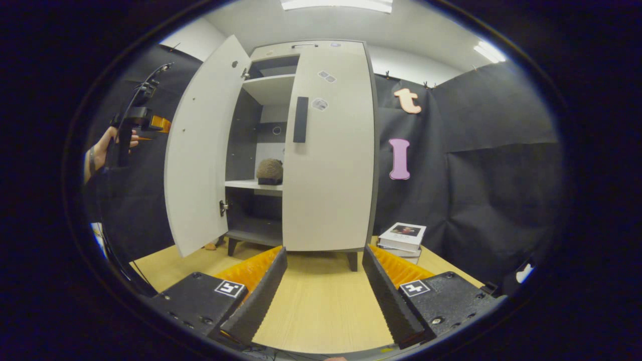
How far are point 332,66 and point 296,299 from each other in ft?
2.65

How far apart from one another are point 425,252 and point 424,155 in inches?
28.13

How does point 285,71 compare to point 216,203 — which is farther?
point 285,71

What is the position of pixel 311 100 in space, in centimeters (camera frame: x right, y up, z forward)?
(-3.0, 27.7, 40.9)

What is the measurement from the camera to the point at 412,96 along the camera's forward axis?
2.991 feet

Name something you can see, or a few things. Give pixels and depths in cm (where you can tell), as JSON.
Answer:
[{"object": "shoe cabinet", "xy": [326, 150], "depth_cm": 42.6}, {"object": "wooden floor", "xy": [321, 306]}]

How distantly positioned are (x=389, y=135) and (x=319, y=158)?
2.421 ft

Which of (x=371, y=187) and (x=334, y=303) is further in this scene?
(x=371, y=187)

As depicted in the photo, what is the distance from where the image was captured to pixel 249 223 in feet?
1.89

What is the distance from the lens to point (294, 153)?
1.366 ft

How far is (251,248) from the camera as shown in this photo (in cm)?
55.3

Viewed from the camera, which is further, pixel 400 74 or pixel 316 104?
pixel 400 74

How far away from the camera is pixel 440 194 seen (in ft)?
2.94

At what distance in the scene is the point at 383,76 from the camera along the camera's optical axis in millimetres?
972

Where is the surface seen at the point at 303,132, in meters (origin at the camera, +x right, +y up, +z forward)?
(-0.048, 0.151, 0.391)

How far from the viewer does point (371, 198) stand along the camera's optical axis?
46.0cm

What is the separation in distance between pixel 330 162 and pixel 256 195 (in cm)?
44.6

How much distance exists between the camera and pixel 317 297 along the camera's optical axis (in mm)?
325
